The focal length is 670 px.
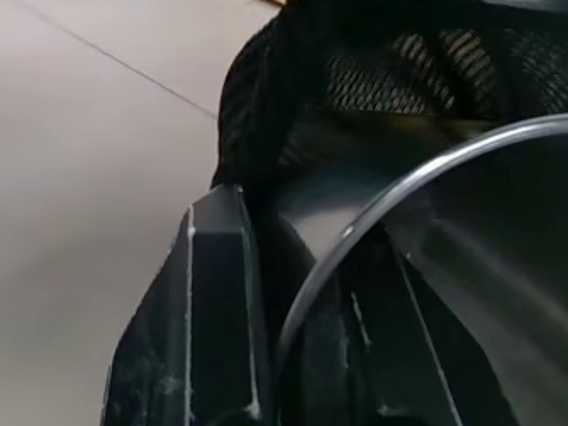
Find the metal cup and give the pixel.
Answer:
(536, 292)

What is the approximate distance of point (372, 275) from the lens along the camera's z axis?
2.74 inches

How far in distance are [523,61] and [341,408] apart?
0.05 m

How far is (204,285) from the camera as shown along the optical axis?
0.07m

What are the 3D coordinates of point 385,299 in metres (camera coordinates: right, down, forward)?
(0.010, 0.008, 0.067)

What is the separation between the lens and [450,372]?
63 mm

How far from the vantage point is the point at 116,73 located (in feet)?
0.93

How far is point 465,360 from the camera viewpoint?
2.55 inches

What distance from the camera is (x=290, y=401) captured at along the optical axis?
0.07 m

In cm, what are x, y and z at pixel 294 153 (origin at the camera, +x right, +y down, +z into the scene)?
(0.1, -0.9, 9.7)

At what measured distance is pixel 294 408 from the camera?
66 mm

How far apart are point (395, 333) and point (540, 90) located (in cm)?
3.7

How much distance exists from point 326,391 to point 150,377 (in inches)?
0.65

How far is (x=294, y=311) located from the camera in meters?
0.07
